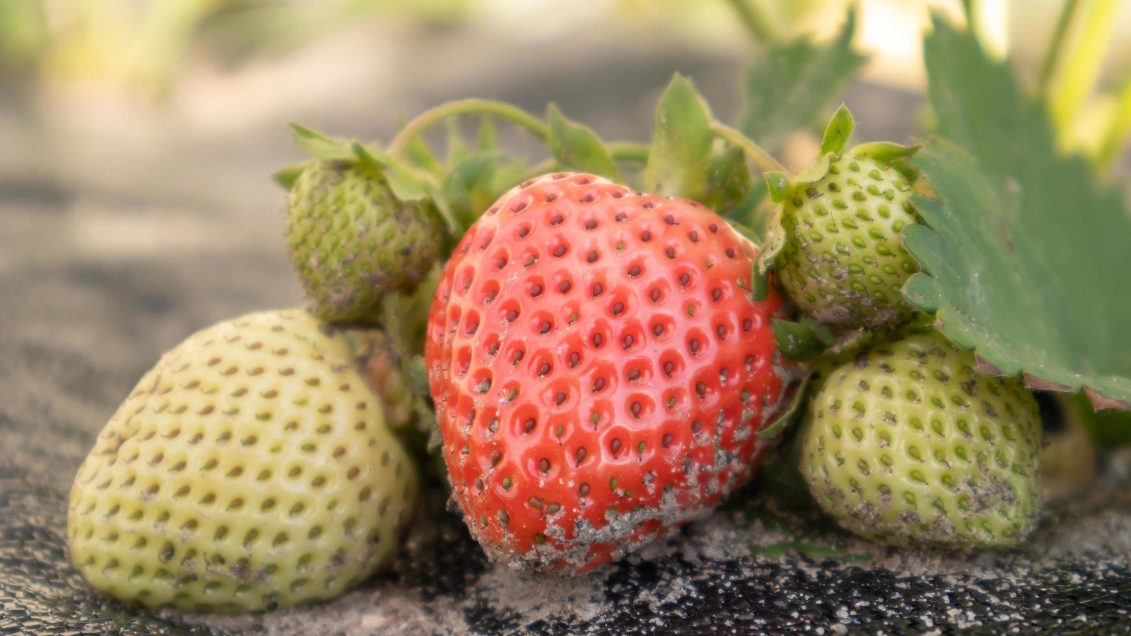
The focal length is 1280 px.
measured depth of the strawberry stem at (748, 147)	0.13 m
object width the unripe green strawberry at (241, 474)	0.03 m
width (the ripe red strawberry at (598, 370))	0.04 m
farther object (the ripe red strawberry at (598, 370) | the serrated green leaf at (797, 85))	the serrated green leaf
